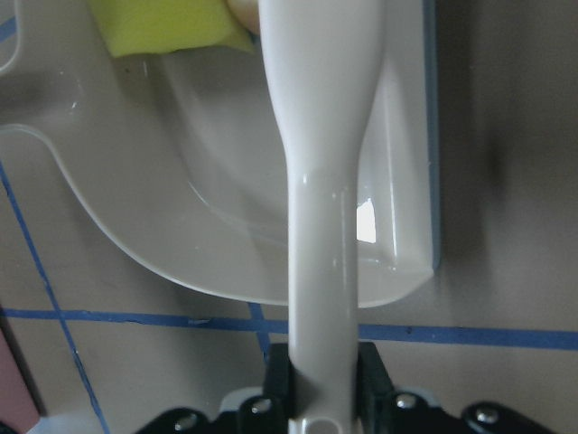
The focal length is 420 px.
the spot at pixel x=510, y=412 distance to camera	4.1 inches
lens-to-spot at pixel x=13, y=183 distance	14.5 inches
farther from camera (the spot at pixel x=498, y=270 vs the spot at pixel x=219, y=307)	the spot at pixel x=219, y=307
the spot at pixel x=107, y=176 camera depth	9.7 inches
